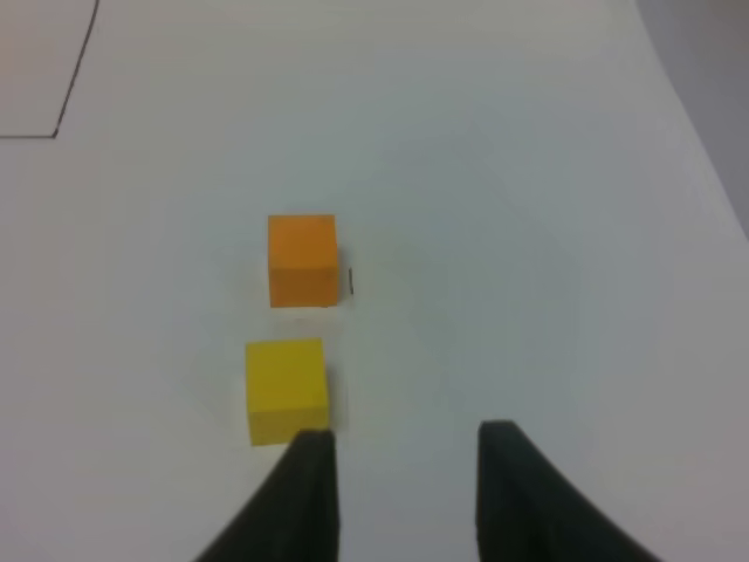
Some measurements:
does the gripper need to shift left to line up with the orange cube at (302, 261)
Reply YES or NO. YES.
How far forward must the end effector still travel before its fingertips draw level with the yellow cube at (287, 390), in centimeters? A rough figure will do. About 20 centimeters.
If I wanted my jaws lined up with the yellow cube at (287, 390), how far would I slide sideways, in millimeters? Left by 46 millimeters.
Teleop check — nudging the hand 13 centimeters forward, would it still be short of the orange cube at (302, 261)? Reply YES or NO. YES.
